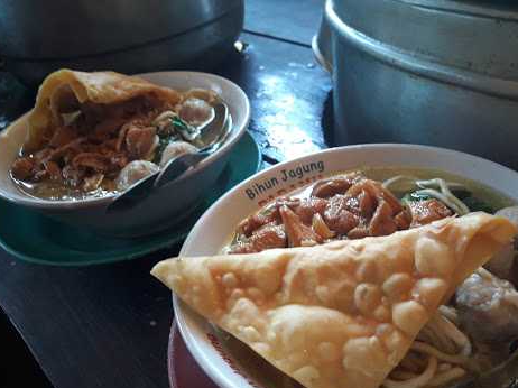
depth at the meatball at (490, 308) (metres): 0.319
the crispy fried dumpling at (338, 301) distance to camera (metres): 0.314
